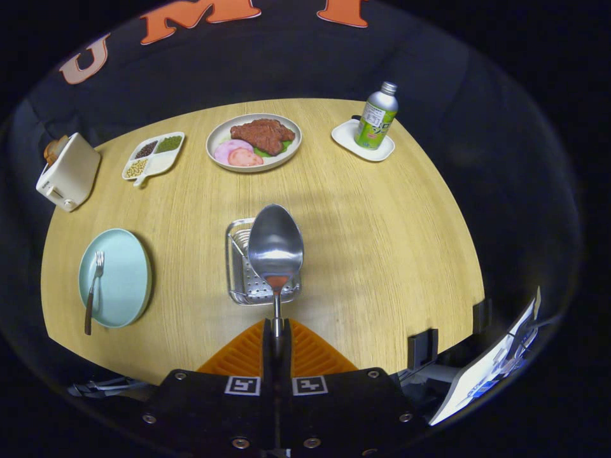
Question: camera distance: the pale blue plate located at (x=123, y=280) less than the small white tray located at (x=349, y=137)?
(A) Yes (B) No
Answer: A

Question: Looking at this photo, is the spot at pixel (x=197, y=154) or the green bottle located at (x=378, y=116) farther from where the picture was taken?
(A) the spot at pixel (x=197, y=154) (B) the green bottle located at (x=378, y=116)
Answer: A

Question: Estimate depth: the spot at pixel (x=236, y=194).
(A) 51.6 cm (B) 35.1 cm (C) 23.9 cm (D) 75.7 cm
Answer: B

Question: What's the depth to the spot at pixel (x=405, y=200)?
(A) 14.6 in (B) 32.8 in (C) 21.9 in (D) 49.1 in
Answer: A

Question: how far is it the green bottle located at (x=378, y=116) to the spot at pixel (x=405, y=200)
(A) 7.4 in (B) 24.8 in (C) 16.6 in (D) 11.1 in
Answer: A

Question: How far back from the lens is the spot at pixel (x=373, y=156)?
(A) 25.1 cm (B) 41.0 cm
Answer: B

